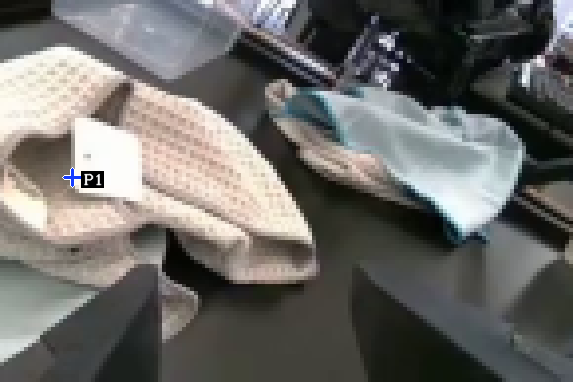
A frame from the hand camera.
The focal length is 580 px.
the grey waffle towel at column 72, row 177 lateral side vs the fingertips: left
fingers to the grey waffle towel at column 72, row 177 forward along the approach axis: 14.5 cm
